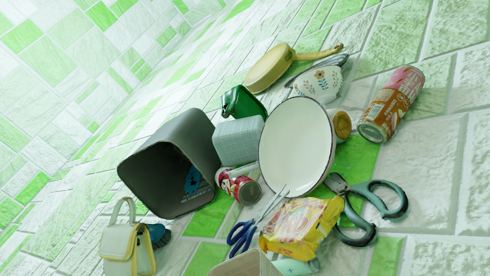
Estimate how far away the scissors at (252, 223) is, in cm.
63.9
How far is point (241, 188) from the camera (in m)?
0.730
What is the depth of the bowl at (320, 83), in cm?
79.5
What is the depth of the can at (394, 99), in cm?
61.9
